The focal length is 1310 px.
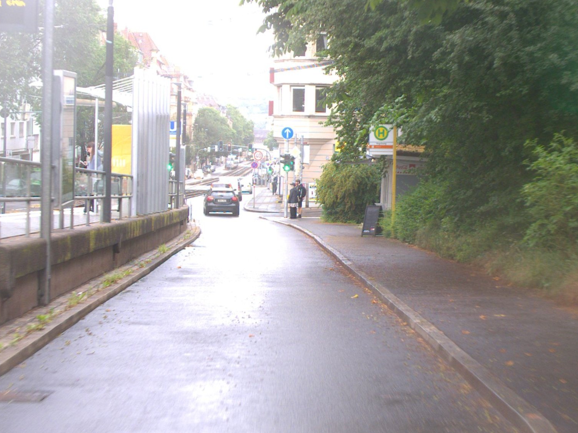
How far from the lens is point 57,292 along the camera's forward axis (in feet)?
51.0

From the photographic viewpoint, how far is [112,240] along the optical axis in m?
20.5

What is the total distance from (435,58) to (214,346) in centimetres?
981

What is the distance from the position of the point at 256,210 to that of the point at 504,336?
179 feet

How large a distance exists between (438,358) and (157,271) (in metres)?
12.1

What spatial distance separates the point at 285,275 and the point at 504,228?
4.81 meters

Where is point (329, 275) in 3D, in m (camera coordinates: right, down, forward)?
(0.71, 1.05, 23.37)

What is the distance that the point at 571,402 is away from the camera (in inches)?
350

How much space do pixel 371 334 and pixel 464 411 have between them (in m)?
4.78

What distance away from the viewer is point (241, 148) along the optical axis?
76.3 m

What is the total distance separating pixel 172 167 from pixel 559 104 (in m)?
16.6

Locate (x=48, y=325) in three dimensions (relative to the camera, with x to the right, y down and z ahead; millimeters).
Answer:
(-2445, 1099, 13344)

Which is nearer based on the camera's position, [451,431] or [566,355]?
[451,431]

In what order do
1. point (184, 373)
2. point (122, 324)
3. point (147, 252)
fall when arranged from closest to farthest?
point (184, 373) → point (122, 324) → point (147, 252)

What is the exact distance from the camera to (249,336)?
13889mm

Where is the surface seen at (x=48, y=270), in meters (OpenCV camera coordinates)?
(-2.75, 0.62, 15.08)

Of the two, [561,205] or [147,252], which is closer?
[561,205]

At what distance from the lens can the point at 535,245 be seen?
65.7 feet

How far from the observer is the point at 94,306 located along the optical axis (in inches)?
620

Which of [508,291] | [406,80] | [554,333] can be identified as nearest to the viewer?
[554,333]

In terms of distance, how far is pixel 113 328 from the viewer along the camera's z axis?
1427 cm

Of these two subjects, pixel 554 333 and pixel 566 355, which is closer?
pixel 566 355

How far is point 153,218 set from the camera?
2797 cm
